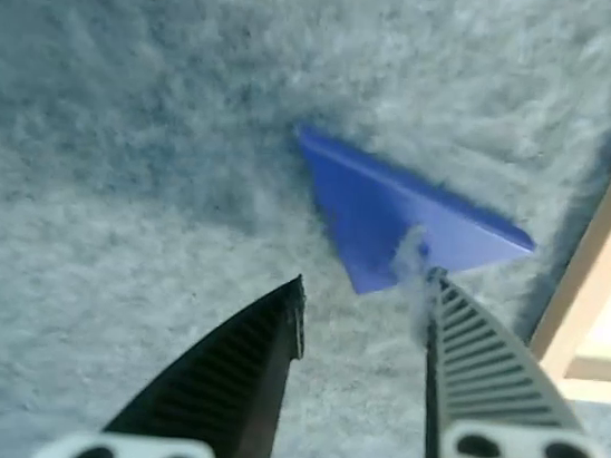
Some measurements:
In terms of depth, which comes first from the camera: the point at (290, 427) or the blue triangle at (398, 221)? Answer in JSON.
=> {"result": "blue triangle at (398, 221)"}
how far past the point at (283, 71) is the point at (178, 235), depth-wise
In cm, please. Answer in JSON.
=> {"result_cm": 2.9}
how far is it the point at (290, 427) to the blue triangle at (398, 221)
In cm, please. Answer in JSON.
=> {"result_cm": 10.1}
